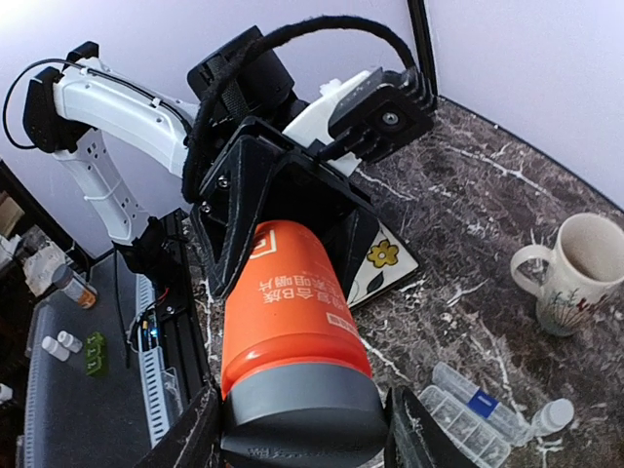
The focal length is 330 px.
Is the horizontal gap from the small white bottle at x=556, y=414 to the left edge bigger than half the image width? Yes
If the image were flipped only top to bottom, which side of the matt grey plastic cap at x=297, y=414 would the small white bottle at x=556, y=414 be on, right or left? Right
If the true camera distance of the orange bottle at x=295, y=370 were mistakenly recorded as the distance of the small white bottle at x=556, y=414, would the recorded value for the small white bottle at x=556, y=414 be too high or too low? Too low
